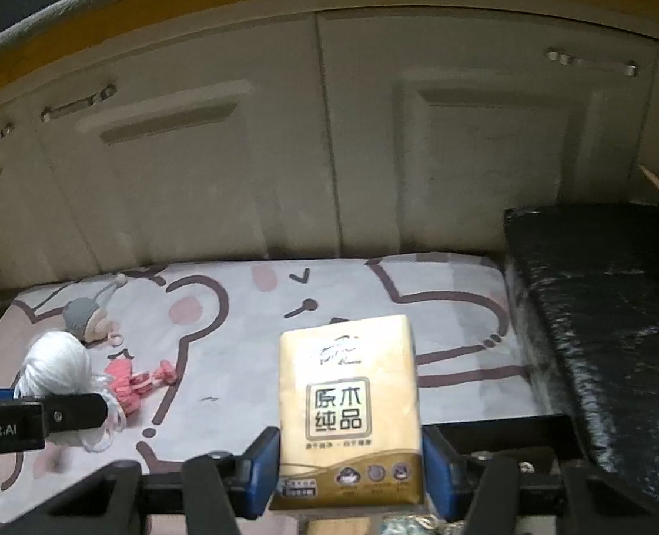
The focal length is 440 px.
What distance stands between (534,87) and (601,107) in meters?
0.082

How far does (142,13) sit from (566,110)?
0.422 m

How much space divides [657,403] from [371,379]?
0.863 feet

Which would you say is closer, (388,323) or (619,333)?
(388,323)

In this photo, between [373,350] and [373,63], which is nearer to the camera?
[373,350]

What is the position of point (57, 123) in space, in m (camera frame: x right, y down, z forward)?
(-0.319, -0.181, 0.426)

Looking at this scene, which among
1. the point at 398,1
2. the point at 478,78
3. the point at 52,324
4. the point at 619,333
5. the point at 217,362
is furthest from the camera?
the point at 52,324

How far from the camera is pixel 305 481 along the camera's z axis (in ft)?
0.394

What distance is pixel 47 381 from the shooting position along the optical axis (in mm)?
178

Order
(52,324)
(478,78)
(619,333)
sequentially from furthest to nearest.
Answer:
(52,324) > (478,78) > (619,333)

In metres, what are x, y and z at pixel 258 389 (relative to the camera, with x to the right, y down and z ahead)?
(-0.068, 0.114, 0.400)

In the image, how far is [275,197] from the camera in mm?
494

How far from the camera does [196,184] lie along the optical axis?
0.486 meters

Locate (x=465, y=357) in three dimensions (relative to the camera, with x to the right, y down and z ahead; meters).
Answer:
(0.132, 0.085, 0.402)

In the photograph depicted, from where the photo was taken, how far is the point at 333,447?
0.406 ft

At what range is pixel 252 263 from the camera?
1.760 feet

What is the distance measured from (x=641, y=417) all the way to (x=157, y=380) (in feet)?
1.447

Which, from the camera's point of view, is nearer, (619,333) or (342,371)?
(342,371)

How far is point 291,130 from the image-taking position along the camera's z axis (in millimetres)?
439

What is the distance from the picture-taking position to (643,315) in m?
0.305

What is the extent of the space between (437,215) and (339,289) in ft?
0.465

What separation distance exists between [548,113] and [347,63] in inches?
8.23

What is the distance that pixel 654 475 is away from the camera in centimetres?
21.0
